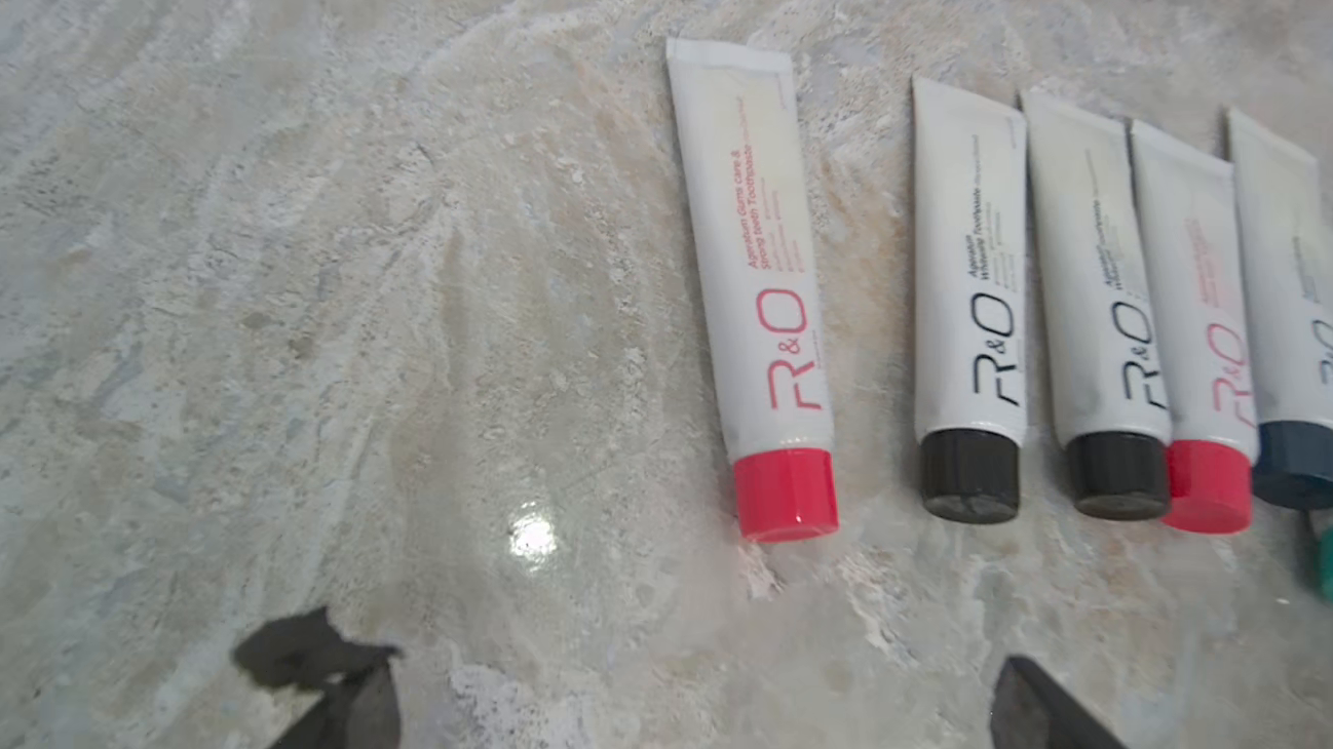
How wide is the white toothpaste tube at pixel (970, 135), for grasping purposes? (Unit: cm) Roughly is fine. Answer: 3 cm.
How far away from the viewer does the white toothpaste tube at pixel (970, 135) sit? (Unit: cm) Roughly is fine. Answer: 26 cm.
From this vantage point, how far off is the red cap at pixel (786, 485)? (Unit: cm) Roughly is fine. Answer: 18 cm.
